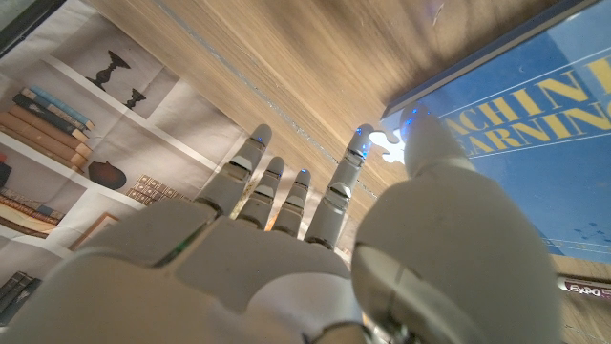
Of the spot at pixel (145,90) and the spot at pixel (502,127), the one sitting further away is the spot at pixel (145,90).
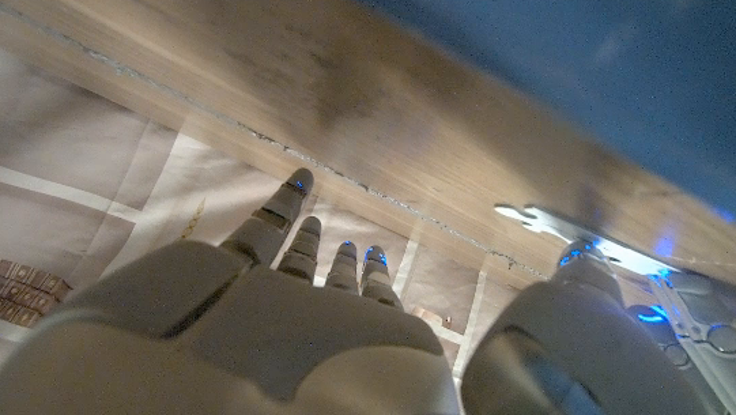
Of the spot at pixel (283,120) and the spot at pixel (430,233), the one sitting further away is the spot at pixel (430,233).
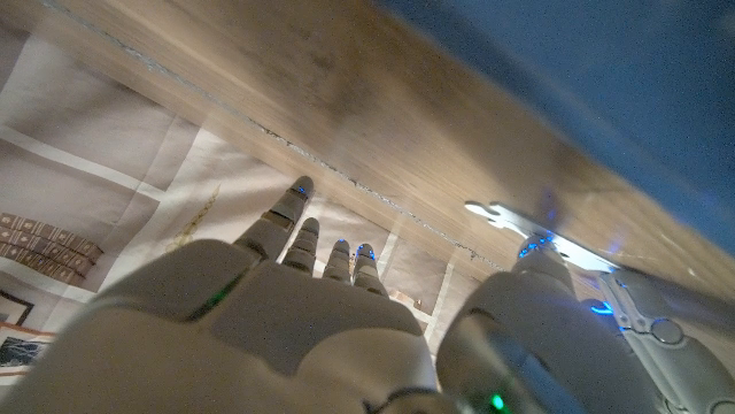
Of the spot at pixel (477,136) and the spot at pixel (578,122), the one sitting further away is the spot at pixel (477,136).
